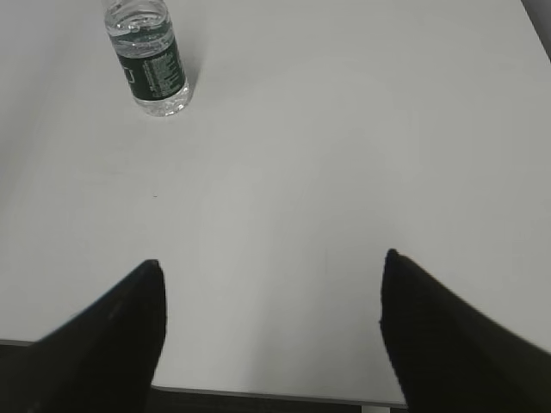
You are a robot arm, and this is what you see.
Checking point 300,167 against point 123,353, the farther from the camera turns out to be point 300,167.
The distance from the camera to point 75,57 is 0.531 m.
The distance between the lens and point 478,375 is 0.068 m.
